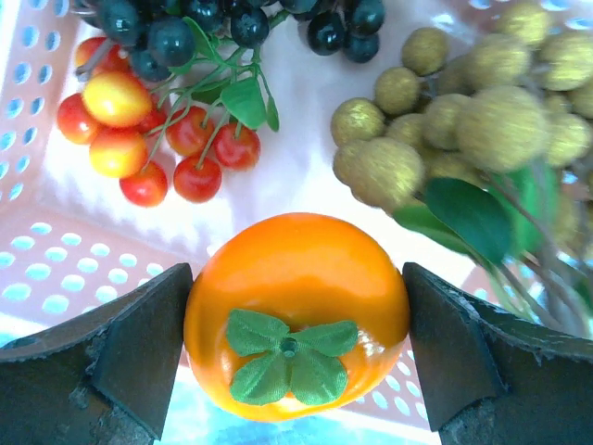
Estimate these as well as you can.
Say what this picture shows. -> A gripper with two dark fingers holds a shiny orange fruit with a green leafy top over a pale pink basket containing bunches of small, fruit-like items.
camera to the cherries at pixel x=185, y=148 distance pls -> 17.8 cm
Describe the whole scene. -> Two dark gripper fingers hold a glossy orange fruit with a green four-lobed cap above a pale pink basket with holes in its sides. Inside the basket are clusters of dark, red-and-yellow and olive-green round fruits, some with green leaves. The light is bright, and a pale blue surface shows below the basket.
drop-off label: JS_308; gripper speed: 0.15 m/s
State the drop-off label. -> JS_308
